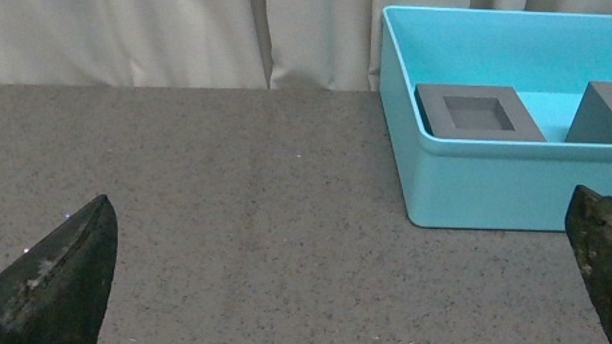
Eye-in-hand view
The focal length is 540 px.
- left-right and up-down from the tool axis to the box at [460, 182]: 127mm to the right, 190mm down
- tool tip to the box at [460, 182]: 340mm
